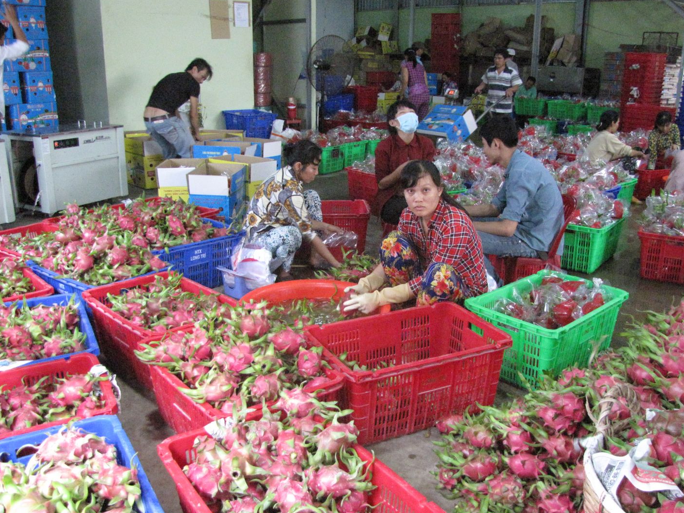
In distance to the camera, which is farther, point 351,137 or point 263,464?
point 351,137

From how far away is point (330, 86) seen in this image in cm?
1009

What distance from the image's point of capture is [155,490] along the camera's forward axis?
230 cm

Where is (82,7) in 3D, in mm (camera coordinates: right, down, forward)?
(-3049, -2926, 7240)

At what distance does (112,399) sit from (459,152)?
525cm

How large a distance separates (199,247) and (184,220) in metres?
0.22

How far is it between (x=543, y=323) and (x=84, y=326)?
2122 mm

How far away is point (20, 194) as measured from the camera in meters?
6.29

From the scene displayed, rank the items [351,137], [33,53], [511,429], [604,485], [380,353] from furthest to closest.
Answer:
[351,137], [33,53], [380,353], [511,429], [604,485]

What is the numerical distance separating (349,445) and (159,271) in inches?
76.3

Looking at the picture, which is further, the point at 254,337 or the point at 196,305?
the point at 196,305

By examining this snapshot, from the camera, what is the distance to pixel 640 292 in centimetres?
440

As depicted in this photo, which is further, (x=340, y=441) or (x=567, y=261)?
(x=567, y=261)

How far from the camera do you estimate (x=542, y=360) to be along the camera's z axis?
2693mm

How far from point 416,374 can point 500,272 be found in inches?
74.2

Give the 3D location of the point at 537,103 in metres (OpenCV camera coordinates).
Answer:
(3.55, -2.77, 11.02)

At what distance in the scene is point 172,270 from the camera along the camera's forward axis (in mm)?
3605

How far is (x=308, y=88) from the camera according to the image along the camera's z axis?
32.0ft

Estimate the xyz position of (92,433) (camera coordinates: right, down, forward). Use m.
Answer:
(-0.71, 0.50, 1.74)

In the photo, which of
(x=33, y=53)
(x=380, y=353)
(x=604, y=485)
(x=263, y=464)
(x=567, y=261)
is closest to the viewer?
(x=604, y=485)

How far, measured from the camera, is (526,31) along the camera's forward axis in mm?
12539

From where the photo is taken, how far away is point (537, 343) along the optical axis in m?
2.70

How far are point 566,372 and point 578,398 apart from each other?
28 cm
